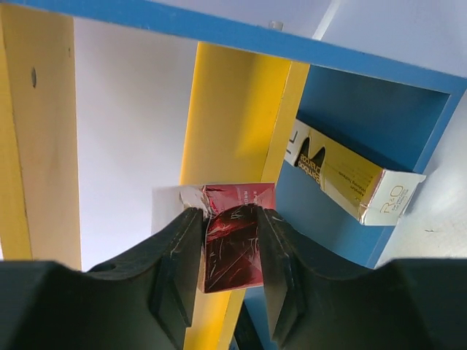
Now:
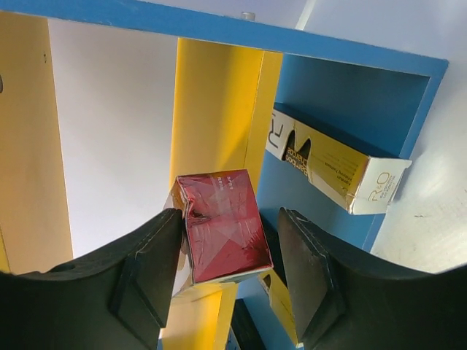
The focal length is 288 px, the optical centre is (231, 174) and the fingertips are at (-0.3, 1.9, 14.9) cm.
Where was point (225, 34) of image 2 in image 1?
[254, 43]
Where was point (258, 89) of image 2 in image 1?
[283, 98]
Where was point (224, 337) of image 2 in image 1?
[229, 337]
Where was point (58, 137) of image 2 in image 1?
[75, 131]
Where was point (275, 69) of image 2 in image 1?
[301, 79]
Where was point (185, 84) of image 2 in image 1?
[204, 86]
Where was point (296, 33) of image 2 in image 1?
[324, 46]
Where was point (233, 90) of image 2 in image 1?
[256, 96]
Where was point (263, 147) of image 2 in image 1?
[282, 155]
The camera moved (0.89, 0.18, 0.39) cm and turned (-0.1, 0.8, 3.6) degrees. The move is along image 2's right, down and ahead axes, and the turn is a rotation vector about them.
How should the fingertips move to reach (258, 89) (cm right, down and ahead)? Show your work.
Match in image 1: (283, 98)
Lens distortion: small
Corrected for the turn = (283, 98) rotated by (0.1, -0.8, -3.6) degrees = (274, 95)
Shift in x = 274 - 258 = 16 px
Pixels from centre = 274 - 231 = 43 px
Depth = (focal length * move right - pixels from centre * move ahead) / shift = (288 * 0.89 - 43 * 0.39) / 16 = (256.32 - 16.77) / 16 = 239.55 / 16 = 15.0 cm
Right of the camera = (x - centre x) * depth / focal length = (258 - 231) * 15.0 / 288 = 1.4 cm
Down from the camera = (y - centre y) * depth / focal length = (89 - 174) * 15.0 / 288 = -4.4 cm
Offset = (right, down, depth) - fingertips = (1.4, -4.4, 15.0) - (-0.3, 1.9, 14.9) = (1.7, -6.3, 0.1) cm
If I closed now, would that point be between the fingertips? no
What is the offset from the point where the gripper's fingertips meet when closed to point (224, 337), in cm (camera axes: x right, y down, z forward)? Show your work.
Match in image 1: (229, 337)
Lens distortion: small
Corrected for the turn = (229, 337) rotated by (0.1, -0.8, -3.6) degrees = (235, 336)
Shift in x = 235 - 224 = 11 px
Pixels from centre = 235 - 231 = 4 px
Depth = (focal length * move right - pixels from centre * move ahead) / shift = (288 * 0.89 - 4 * 0.39) / 11 = (256.32 - 1.56) / 11 = 254.76 / 11 = 23.2 cm
Right of the camera = (x - centre x) * depth / focal length = (224 - 231) * 23.2 / 288 = -0.6 cm
Down from the camera = (y - centre y) * depth / focal length = (337 - 174) * 23.2 / 288 = 13.1 cm
Offset = (right, down, depth) - fingertips = (-0.6, 13.1, 23.2) - (-0.3, 1.9, 14.9) = (-0.3, 11.2, 8.3) cm
If I closed now, would that point be between the fingertips? no
